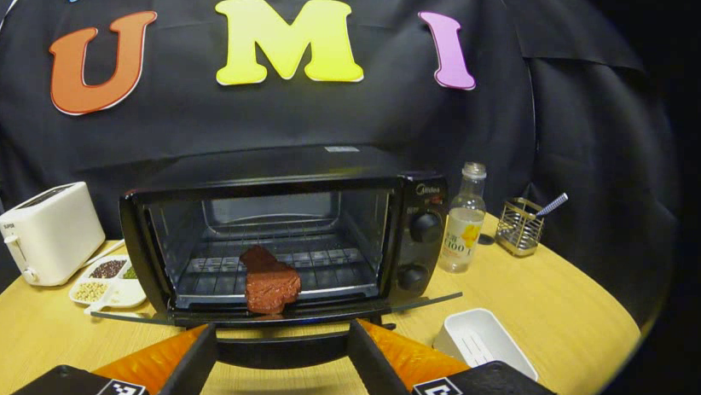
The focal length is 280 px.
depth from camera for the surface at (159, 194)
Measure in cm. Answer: approximately 18.8cm
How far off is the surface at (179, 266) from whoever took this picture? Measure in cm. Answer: approximately 26.4cm
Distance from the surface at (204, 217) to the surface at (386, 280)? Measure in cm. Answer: approximately 30.2cm
